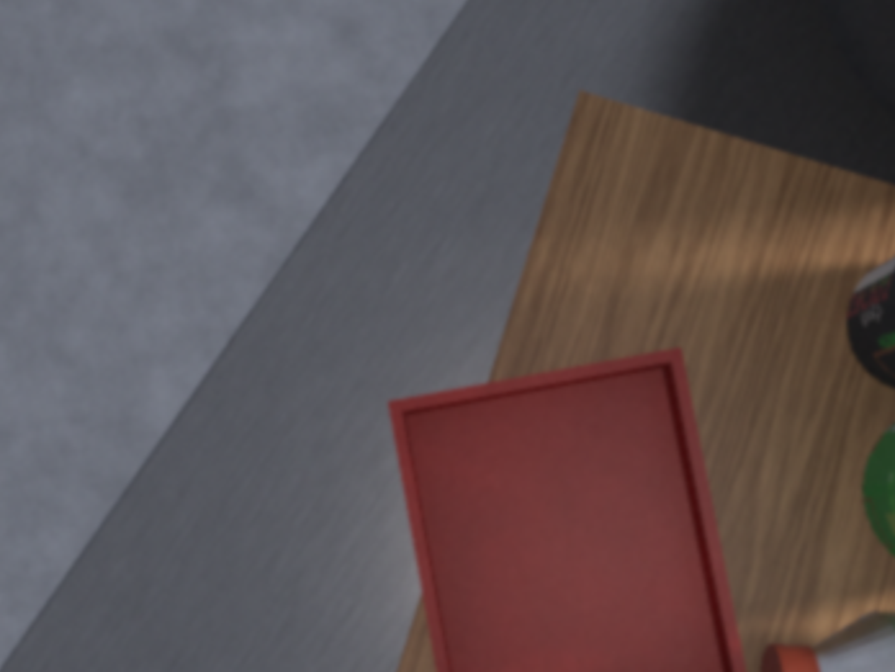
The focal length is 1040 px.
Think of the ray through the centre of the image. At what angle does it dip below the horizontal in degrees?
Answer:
81°.
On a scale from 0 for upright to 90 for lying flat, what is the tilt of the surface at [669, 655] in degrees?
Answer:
90°.
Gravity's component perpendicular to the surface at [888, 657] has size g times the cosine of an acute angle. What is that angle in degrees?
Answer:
46°.
